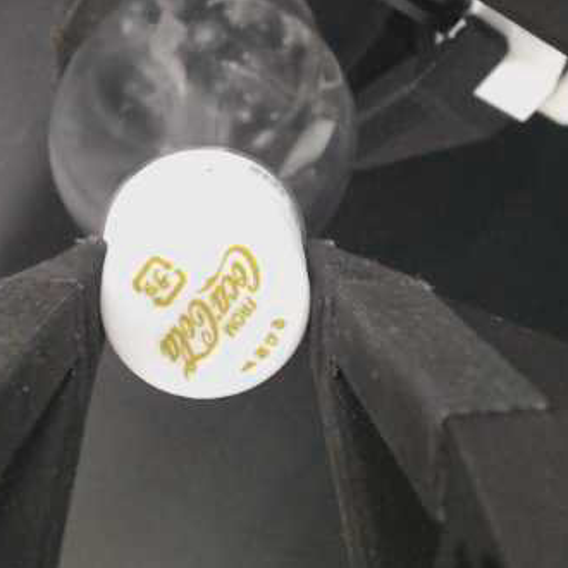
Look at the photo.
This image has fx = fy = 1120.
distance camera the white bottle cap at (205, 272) 5.9 inches
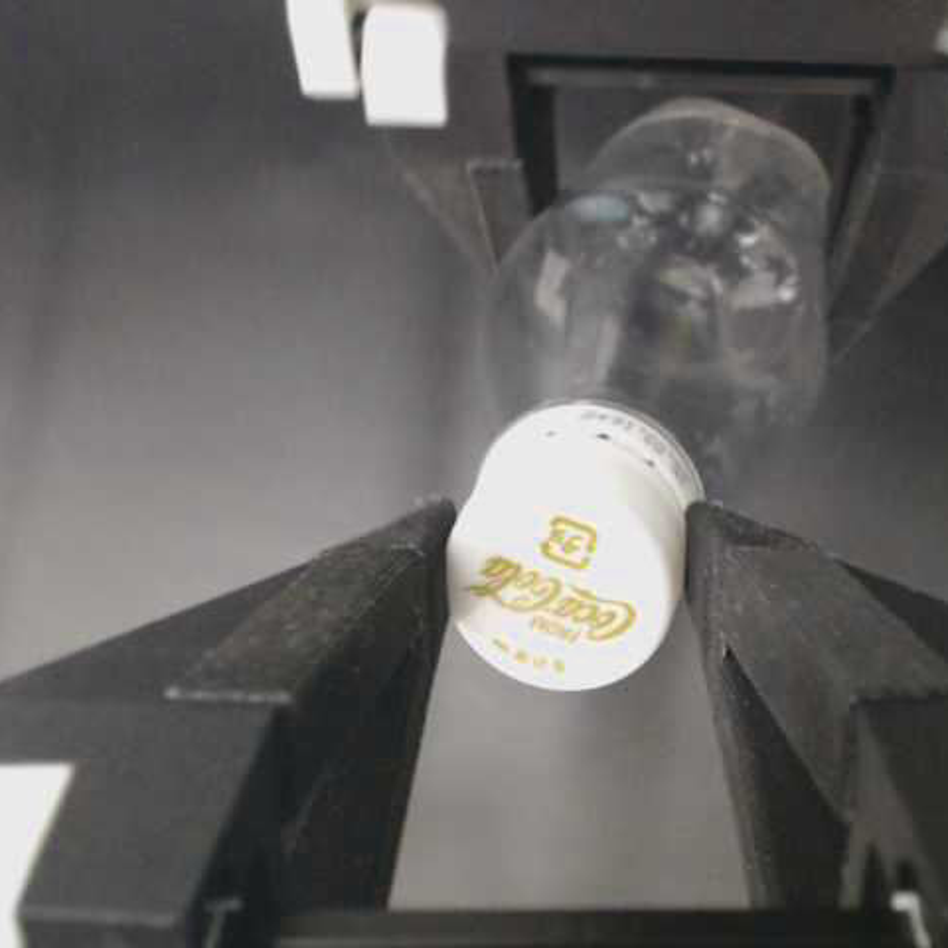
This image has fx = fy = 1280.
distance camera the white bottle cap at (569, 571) 5.9 inches
